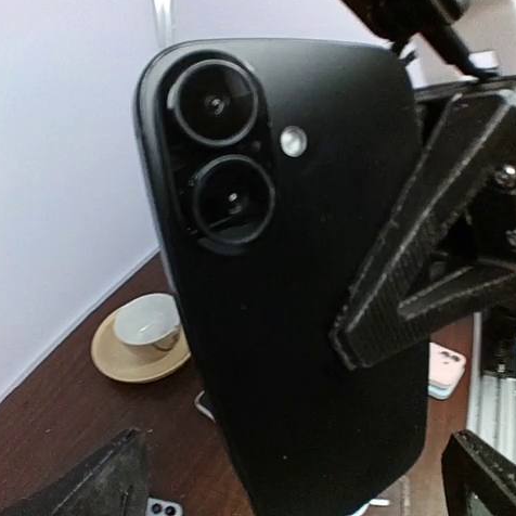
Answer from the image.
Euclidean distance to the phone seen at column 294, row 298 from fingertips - 4.8 centimeters
